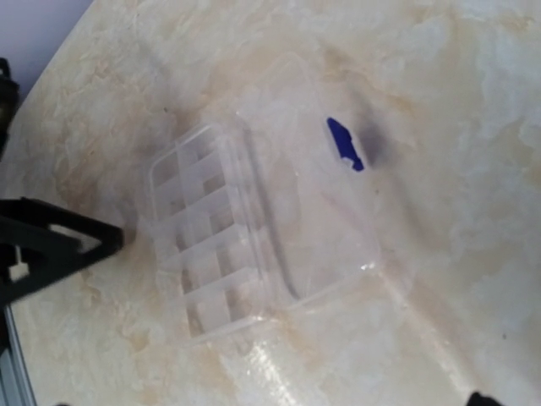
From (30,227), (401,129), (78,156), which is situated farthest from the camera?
(78,156)

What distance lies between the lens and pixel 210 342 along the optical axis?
0.243 metres

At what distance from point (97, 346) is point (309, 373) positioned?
0.567 feet

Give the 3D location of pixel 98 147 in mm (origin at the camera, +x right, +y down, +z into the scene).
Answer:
(-147, -49, 363)

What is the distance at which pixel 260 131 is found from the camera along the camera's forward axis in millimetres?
265

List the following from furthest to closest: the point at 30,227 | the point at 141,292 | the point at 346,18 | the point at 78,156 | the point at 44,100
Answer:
the point at 44,100, the point at 78,156, the point at 141,292, the point at 346,18, the point at 30,227

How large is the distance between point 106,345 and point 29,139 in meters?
0.288

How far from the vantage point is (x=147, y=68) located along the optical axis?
1.162 ft

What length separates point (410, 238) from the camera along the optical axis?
19.7 cm

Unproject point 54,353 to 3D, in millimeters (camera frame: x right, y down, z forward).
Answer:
(-175, 124, 325)

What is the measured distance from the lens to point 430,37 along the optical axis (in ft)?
0.713

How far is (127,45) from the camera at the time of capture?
0.387 metres

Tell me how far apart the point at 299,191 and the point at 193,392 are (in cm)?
13.3

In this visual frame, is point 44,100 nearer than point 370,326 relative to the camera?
No

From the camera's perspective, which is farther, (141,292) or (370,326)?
(141,292)

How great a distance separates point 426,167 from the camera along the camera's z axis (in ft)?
0.661

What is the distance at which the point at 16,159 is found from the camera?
46.1 centimetres

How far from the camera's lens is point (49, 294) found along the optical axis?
348mm

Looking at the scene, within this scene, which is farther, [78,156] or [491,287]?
[78,156]

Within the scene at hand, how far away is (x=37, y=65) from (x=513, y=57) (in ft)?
1.797

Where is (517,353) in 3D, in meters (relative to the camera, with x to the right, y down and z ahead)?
(0.104, 0.062, 0.157)

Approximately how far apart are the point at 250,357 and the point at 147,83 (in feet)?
0.785
